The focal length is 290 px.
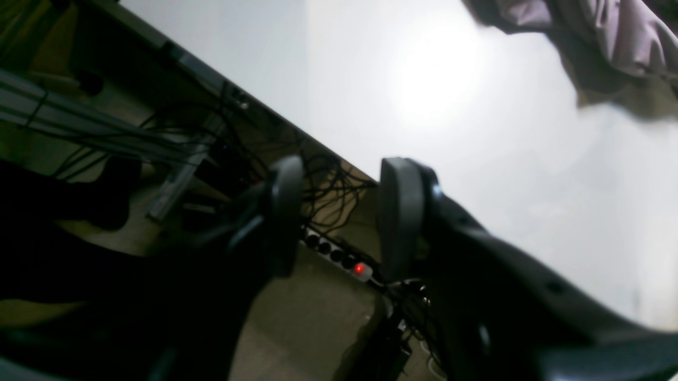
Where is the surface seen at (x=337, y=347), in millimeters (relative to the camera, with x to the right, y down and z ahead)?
(-22, 501, 932)

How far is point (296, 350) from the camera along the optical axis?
929mm

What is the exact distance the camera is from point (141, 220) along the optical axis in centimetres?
93.2

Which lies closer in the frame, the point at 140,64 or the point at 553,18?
the point at 553,18

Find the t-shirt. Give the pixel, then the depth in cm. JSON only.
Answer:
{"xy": [609, 37], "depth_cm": 19.2}

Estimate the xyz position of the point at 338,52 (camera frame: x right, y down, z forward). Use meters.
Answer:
(-0.005, -0.106, 0.216)

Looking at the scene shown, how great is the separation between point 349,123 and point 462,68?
96mm

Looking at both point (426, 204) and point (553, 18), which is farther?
point (553, 18)

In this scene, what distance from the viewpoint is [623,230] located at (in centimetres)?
20.7

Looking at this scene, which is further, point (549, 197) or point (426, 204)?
point (549, 197)

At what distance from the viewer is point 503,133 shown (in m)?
0.21

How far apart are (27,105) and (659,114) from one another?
726 millimetres

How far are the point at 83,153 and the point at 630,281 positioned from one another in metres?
1.32

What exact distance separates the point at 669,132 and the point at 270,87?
30.5cm

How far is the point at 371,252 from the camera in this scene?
0.93 m

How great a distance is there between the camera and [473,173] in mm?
210

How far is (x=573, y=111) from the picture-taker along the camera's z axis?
0.704 ft

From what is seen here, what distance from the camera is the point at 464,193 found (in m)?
0.21
